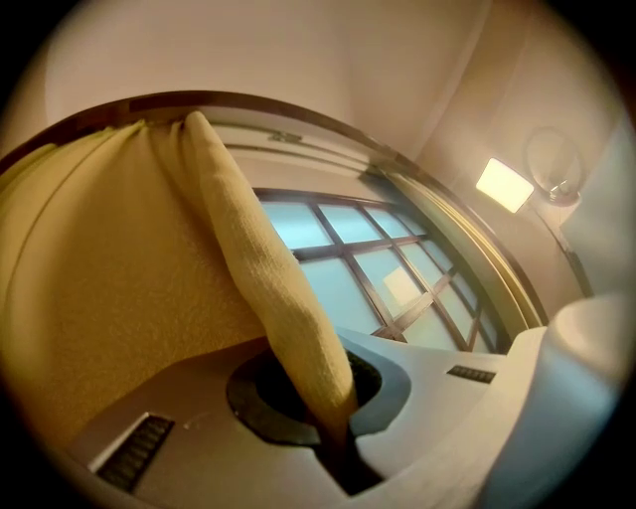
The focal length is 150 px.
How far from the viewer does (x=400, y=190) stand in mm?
946

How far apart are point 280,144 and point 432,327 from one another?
1.065 metres

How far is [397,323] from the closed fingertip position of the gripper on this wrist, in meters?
0.345

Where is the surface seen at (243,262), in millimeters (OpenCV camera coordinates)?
(-41, 7, 82)

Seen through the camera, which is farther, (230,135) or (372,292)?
(230,135)

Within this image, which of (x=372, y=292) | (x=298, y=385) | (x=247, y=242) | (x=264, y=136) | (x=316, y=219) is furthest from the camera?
(x=264, y=136)

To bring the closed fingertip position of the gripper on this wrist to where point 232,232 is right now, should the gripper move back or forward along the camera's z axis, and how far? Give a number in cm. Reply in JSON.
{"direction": "back", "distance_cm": 2.4}

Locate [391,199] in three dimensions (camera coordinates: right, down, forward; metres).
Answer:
(0.568, -0.391, 1.021)

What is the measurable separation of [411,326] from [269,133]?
101.7cm

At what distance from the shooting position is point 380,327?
323mm

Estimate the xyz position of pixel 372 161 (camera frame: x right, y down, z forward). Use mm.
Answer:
(448, -707, 1035)

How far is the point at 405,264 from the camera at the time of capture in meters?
0.534

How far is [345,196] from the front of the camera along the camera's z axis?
2.364 feet

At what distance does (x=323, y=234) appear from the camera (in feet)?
1.552

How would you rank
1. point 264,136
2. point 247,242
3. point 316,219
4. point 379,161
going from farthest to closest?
point 379,161 > point 264,136 > point 316,219 > point 247,242

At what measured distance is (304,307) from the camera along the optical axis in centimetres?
7.3

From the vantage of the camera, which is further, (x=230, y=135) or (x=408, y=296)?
(x=230, y=135)

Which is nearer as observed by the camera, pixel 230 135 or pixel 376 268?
pixel 376 268

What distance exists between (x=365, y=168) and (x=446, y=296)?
1.035 metres

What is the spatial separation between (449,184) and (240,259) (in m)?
2.021

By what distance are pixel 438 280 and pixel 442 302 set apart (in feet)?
0.399

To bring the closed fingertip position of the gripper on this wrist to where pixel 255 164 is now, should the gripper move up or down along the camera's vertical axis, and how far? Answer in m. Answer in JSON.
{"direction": "up", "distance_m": 0.488}

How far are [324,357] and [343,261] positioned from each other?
36.9cm

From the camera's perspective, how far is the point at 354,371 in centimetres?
6.9

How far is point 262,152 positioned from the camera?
2.351 ft

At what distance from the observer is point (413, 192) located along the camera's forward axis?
34.07 inches

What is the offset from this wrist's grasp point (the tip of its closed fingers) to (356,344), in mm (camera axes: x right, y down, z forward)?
(17, 3, -29)
